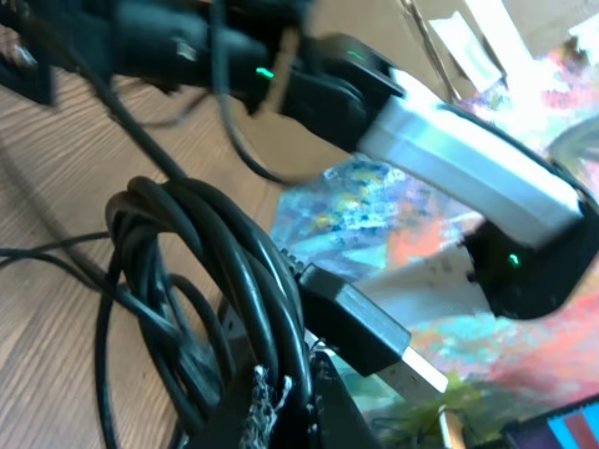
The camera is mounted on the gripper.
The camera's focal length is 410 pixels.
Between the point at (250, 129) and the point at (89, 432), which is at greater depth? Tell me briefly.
The point at (250, 129) is the farther one.

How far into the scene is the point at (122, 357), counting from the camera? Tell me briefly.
It's about 44.6cm away.

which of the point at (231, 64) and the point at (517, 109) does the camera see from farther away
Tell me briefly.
Looks like the point at (517, 109).

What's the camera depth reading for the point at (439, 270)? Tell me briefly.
I'd estimate 40.6cm.

